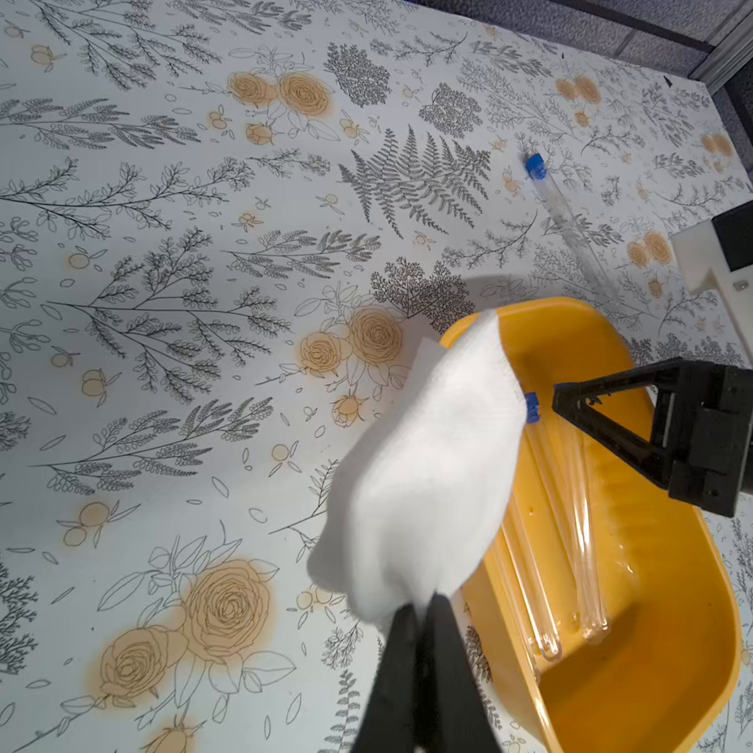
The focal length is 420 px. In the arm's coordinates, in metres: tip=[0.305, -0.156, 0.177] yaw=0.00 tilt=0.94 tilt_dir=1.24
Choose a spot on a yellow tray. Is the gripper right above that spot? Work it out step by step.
Yellow tray: at (639, 691)
Spot straight below the gripper: (299, 585)
Gap right in the picture ≈ 0.206 m
Gap up in the picture ≈ -0.059 m
Picture right, in the arm's axes = (cos(yaw), sin(yaw)) = (cos(0.00), sin(0.00)) = (1.000, 0.000)
Picture up, in the arm's axes = (-sin(yaw), cos(yaw)) = (0.000, 1.000)
Move = gap right * picture right + gap up * picture up = 0.206 * (1.000, 0.000) + (-0.059) * (0.000, 1.000) = (0.206, -0.059) m
Target = tip + move = (0.305, -0.156) + (0.206, -0.059) = (0.511, -0.215) m
Length of the move = sqrt(0.206^2 + (-0.059)^2) = 0.214 m
Lined up (within 0.02 m)? 0.214 >= 0.02, so no
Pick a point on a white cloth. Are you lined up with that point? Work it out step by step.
White cloth: at (396, 568)
Spot straight below the gripper: (299, 585)
Gap right in the picture ≈ -0.008 m, ignoring height (the point only appears right of the landing spot because of the viewpoint)
Gap up in the picture ≈ 0.009 m
Picture right, in the arm's axes = (cos(yaw), sin(yaw)) = (cos(0.00), sin(0.00)) = (1.000, 0.000)
Picture up, in the arm's axes = (-sin(yaw), cos(yaw)) = (0.000, 1.000)
Move = gap right * picture right + gap up * picture up = -0.008 * (1.000, 0.000) + 0.009 * (0.000, 1.000) = (-0.008, 0.009) m
Target = tip + move = (0.305, -0.156) + (-0.008, 0.009) = (0.297, -0.147) m
Length of the move = sqrt((-0.008)^2 + 0.009^2) = 0.012 m
Lined up (within 0.02 m)? 0.012 < 0.02, so yes
